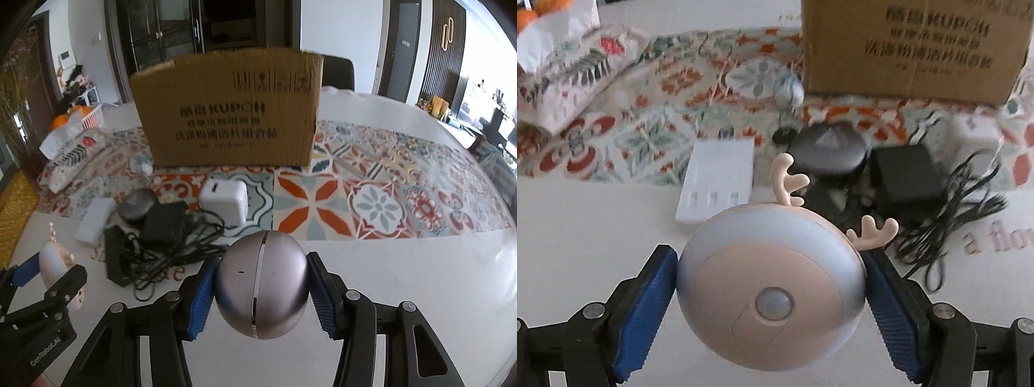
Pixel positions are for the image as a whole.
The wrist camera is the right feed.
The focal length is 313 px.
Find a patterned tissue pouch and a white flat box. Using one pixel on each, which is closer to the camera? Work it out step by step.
Patterned tissue pouch: pixel (568, 78), depth ≈ 28.6 cm
White flat box: pixel (718, 185), depth ≈ 21.2 cm
Comparison: 21.2 < 28.6
Closer: white flat box
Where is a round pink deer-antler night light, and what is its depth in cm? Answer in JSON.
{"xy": [768, 292], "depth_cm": 8.7}
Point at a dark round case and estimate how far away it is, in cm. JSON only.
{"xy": [827, 151], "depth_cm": 21.1}
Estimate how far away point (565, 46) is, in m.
0.30
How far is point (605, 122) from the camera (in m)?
0.30
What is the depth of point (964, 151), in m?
0.20
